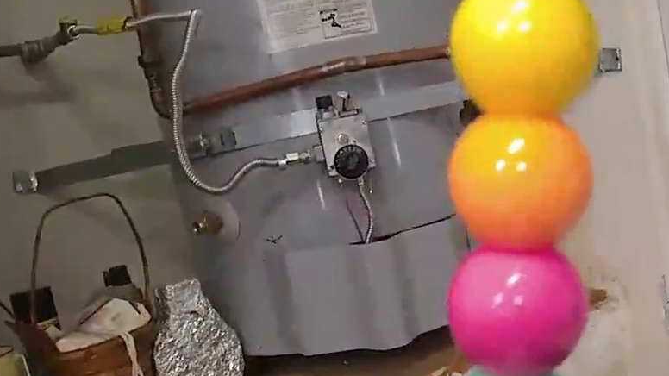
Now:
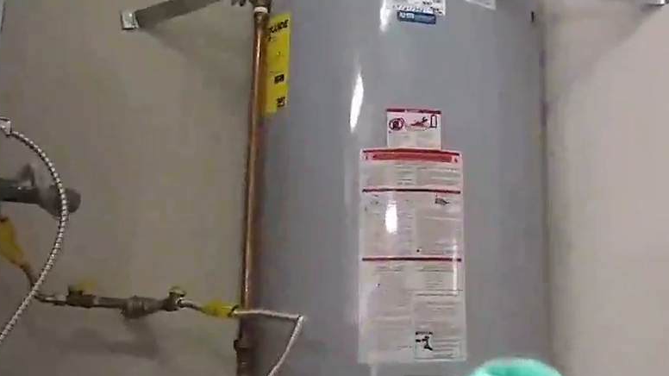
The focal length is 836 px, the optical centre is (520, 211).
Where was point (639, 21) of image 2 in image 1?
out of view
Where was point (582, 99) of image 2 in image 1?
out of view
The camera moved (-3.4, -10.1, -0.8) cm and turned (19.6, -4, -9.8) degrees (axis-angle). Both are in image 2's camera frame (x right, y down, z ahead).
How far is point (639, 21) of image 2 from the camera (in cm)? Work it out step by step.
Same point in image 1: out of view, so can't triangulate
Depth by eye ≈ 175.2 cm
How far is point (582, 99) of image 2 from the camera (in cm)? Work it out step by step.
Same point in image 1: out of view, so can't triangulate
Depth by eye ≈ 184.5 cm
